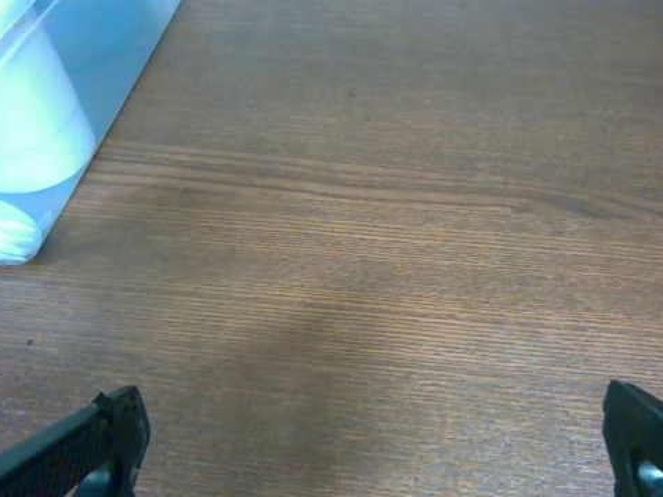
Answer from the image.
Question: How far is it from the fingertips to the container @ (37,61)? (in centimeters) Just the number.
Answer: 23.2

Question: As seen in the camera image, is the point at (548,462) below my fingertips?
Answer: yes

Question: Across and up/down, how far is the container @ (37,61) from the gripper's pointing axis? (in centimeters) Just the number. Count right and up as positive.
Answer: [-15.8, 6.4]

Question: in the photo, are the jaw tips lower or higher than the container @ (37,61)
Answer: lower

